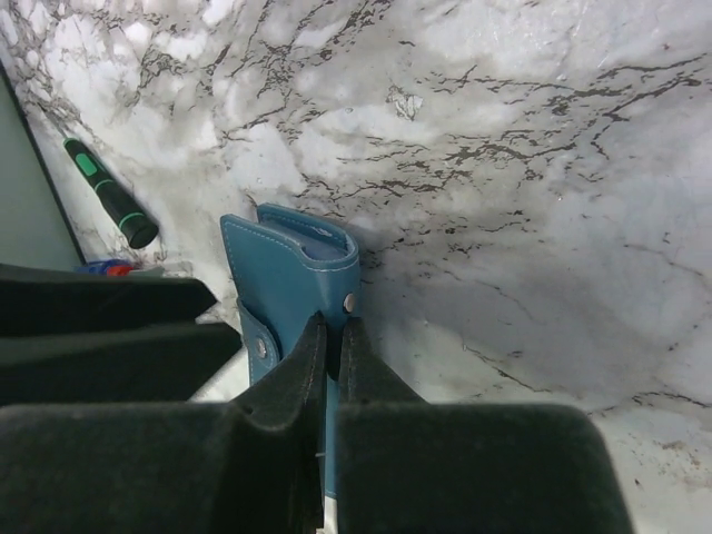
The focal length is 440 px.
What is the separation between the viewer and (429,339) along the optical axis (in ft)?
0.507

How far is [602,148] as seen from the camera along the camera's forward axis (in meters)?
0.096

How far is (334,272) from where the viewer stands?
0.133m

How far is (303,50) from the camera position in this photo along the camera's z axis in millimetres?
140

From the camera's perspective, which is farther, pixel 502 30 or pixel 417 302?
pixel 417 302

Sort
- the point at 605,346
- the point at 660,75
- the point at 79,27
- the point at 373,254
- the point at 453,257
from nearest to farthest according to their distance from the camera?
the point at 660,75, the point at 605,346, the point at 453,257, the point at 373,254, the point at 79,27

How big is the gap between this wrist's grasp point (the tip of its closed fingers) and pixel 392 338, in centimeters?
2.7

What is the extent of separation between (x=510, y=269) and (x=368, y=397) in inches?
2.51

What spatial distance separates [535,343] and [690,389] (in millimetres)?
37

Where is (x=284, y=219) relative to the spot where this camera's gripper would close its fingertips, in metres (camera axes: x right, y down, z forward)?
(-0.024, -0.039, 0.023)

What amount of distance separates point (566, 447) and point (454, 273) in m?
0.107

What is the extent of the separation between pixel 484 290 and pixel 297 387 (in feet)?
0.228

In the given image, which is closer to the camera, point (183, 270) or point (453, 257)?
point (453, 257)

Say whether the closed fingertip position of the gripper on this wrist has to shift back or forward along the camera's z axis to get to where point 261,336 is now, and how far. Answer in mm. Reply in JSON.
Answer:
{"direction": "forward", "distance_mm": 26}

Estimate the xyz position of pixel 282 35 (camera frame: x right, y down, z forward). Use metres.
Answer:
(-0.026, -0.078, 0.143)

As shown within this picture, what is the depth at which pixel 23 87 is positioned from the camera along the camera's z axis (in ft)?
1.062

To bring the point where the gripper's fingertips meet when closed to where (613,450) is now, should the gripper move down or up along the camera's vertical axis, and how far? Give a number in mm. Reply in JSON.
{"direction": "down", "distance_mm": 33}

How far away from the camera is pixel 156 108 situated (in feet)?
0.697

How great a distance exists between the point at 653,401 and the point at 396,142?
0.324ft

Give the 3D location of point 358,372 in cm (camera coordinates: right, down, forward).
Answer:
(0.0, 2.2, 9.5)

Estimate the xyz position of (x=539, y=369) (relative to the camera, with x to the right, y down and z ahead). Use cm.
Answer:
(5.4, 3.0, 13.0)

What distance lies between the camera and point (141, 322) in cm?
18.1

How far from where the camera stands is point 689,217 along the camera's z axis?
0.091 m

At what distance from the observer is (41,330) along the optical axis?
0.530 ft

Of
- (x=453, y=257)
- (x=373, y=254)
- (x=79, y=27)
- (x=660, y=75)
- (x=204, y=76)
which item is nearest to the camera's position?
(x=660, y=75)

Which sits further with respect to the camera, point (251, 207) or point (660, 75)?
point (251, 207)
